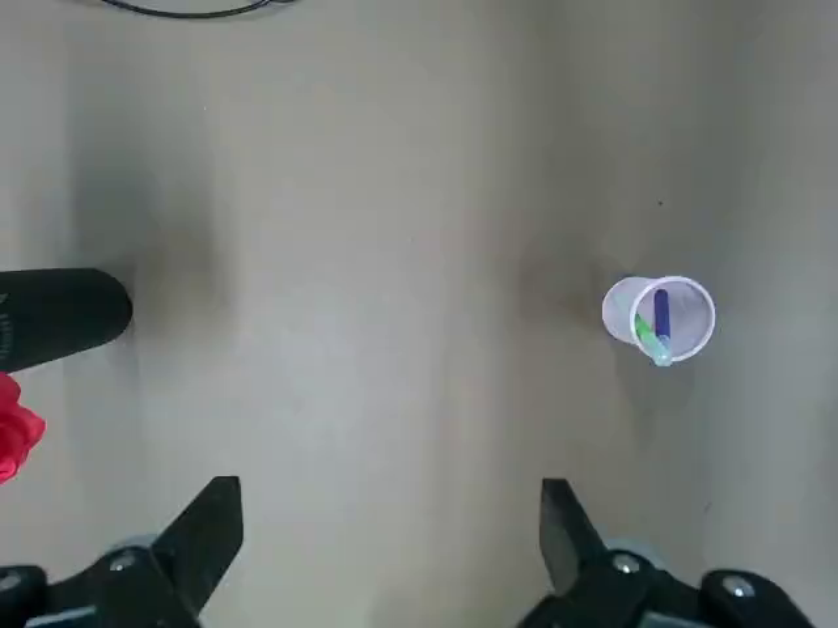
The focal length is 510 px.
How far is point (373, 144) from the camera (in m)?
0.597
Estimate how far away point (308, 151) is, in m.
0.598
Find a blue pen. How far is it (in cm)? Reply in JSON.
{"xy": [661, 300], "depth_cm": 60.2}
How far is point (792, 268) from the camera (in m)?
0.618
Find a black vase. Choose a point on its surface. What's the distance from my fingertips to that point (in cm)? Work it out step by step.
Where the fingertips would meet: at (394, 486), depth ≈ 15.6 cm
Black vase: at (59, 313), depth ≈ 48.3 cm
Ahead = object depth - fingertip depth = 48.3 - 15.6 = 32.7 cm
Right of the fingertips ≈ -33.9 cm
Down from the fingertips ≈ -5.8 cm
Distance = √(ahead² + right² + down²) = √(32.7² + (-33.9)² + (-5.8)²) = 47.5 cm
